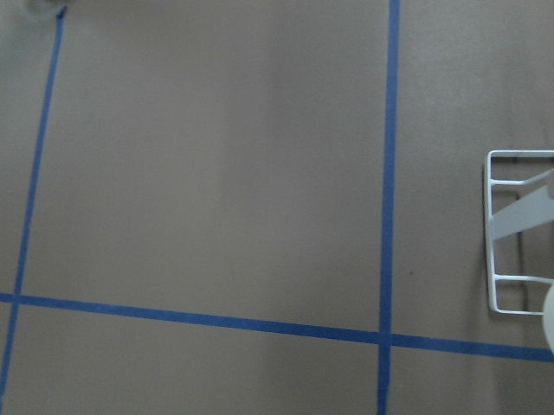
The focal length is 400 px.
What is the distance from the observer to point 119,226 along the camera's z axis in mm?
424

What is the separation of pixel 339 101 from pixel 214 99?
13.2cm

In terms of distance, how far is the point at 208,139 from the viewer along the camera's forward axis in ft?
1.365

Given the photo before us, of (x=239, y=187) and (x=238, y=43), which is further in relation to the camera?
(x=238, y=43)

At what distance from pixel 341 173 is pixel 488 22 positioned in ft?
0.631

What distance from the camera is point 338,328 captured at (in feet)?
1.148

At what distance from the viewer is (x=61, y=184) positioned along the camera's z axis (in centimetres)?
45.2

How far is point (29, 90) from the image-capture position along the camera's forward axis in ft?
1.608

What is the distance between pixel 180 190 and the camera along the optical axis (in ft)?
1.356

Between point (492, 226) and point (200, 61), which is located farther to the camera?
point (200, 61)

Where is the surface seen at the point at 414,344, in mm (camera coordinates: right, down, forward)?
(113, 115, 332)

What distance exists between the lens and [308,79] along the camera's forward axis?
400mm

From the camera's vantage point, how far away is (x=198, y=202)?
1.330ft

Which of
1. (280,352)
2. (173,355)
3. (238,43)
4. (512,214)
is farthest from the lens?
(238,43)

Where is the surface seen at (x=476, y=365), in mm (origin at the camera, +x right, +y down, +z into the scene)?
(158, 127, 318)

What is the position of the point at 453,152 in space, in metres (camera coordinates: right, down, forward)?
(0.154, -0.047, 0.352)

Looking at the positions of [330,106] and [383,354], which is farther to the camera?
[330,106]

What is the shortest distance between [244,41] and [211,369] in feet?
1.091

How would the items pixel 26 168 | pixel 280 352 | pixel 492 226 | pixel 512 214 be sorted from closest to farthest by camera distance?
pixel 512 214 → pixel 492 226 → pixel 280 352 → pixel 26 168

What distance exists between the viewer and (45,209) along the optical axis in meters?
0.452

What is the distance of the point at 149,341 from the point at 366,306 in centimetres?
21.3

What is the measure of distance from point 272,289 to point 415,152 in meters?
0.180

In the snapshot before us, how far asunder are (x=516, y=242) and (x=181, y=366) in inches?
12.42
